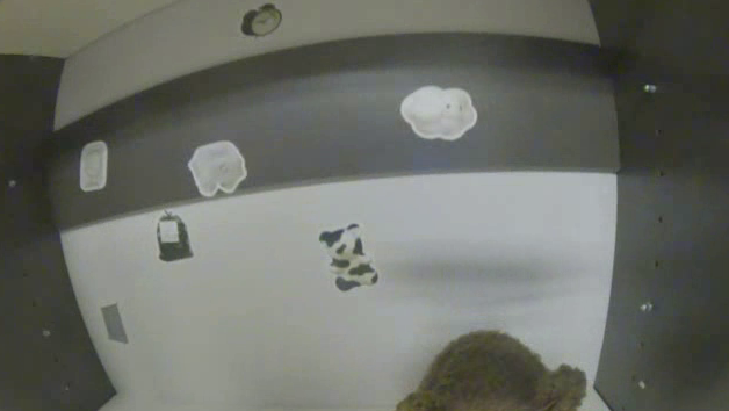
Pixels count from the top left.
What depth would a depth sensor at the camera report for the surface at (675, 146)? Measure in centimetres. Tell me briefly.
Its depth is about 15.9 centimetres.

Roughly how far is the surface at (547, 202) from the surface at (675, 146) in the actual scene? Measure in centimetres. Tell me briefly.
10.2 centimetres or so.

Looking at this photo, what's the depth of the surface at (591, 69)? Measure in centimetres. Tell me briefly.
It's 22.6 centimetres away.

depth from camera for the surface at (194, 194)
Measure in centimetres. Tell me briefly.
The depth is 26.7 centimetres.

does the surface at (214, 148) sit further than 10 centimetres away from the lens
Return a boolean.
True

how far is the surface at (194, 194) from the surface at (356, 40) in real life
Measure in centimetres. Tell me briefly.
Roughly 17.0 centimetres in a straight line.

